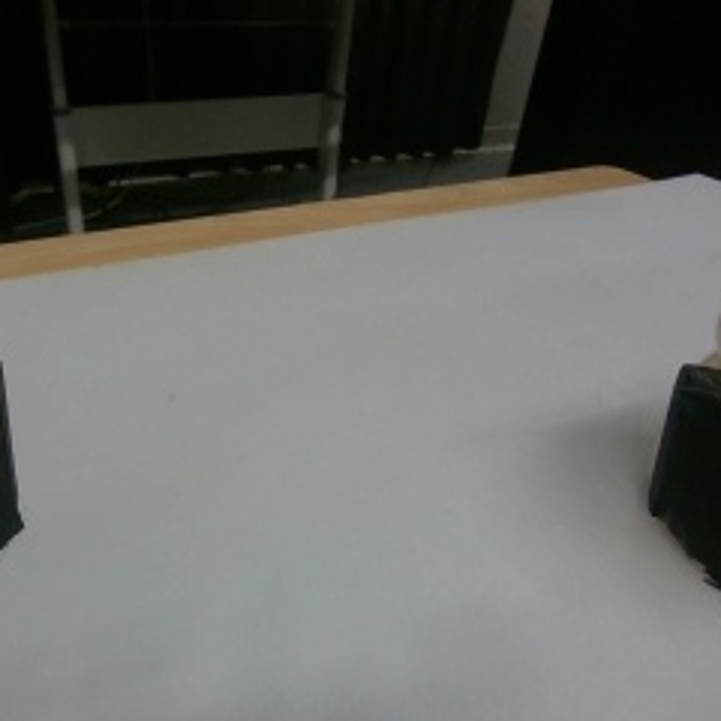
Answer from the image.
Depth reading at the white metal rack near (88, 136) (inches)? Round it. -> approx. 65 inches
